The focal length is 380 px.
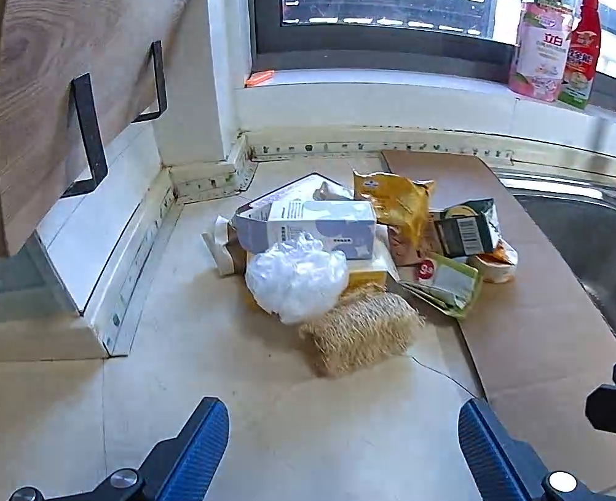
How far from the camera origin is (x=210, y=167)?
1.550 ft

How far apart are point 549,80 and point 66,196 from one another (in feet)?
2.270

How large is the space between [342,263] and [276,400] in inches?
4.23

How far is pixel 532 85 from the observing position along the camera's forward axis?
52.6 cm

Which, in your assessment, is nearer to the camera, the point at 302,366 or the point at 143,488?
the point at 143,488

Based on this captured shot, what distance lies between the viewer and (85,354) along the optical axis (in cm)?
28.1

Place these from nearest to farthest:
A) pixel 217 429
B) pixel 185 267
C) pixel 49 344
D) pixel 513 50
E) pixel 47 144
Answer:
pixel 217 429 < pixel 47 144 < pixel 49 344 < pixel 185 267 < pixel 513 50

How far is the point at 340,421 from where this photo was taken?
0.238 meters

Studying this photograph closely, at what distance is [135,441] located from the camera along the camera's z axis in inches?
8.91

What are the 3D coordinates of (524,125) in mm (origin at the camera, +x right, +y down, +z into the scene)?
(357, -226, 547)

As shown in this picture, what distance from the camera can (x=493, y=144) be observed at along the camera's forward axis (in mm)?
562

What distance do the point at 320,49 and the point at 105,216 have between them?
1.565ft

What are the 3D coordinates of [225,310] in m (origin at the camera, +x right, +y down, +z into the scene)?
(-0.073, 0.051, 0.324)

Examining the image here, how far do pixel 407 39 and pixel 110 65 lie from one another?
0.549 metres

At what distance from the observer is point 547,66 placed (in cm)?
49.7

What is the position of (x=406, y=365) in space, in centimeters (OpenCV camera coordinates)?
(7.4, 8.6, 27.1)

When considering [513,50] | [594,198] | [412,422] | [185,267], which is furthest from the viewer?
[513,50]

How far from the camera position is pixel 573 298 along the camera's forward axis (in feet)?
1.004

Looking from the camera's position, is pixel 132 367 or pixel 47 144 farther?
pixel 132 367

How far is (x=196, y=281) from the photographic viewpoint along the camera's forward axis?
1.167 feet

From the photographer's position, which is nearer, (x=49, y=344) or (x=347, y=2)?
(x=49, y=344)

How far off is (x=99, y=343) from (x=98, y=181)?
0.134m
